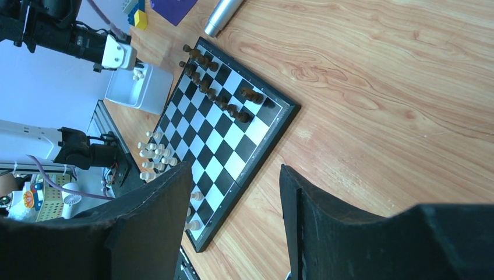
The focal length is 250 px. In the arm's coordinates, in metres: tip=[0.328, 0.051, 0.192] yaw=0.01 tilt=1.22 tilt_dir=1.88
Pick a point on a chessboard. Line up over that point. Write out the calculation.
Chessboard: at (225, 146)
Spot straight below the gripper: (339, 182)
Gap right in the image ≈ -0.167 m
Gap up in the image ≈ 0.063 m
Image right, in the arm's axes = (cos(yaw), sin(yaw)) = (cos(0.01), sin(0.01)) = (1.000, 0.010)
Image up, in the arm's axes = (-sin(yaw), cos(yaw)) = (-0.010, 1.000)
Move = gap right × image right + gap up × image up = -0.167 × (1.000, 0.010) + 0.063 × (-0.010, 1.000) = (-0.168, 0.061) m
New position = tip + move = (0.328, 0.051) + (-0.168, 0.061) = (0.160, 0.112) m
Length of the move = √((-0.168)² + 0.061²) = 0.179 m
Lined up before moving (within 0.02 m)? 0.179 ≥ 0.02, so no
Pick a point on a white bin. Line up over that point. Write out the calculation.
White bin: at (141, 94)
Spot straight below the gripper: (339, 182)
Gap right in the image ≈ -0.377 m
Gap up in the image ≈ 0.195 m
Image right, in the arm's axes = (cos(yaw), sin(yaw)) = (cos(0.01), sin(0.01)) = (1.000, 0.010)
Image up, in the arm's axes = (-sin(yaw), cos(yaw)) = (-0.010, 1.000)
Move = gap right × image right + gap up × image up = -0.377 × (1.000, 0.010) + 0.195 × (-0.010, 1.000) = (-0.379, 0.191) m
New position = tip + move = (0.328, 0.051) + (-0.379, 0.191) = (-0.051, 0.242) m
Length of the move = √((-0.379)² + 0.191²) = 0.424 m
Lined up before moving (within 0.02 m)? 0.424 ≥ 0.02, so no
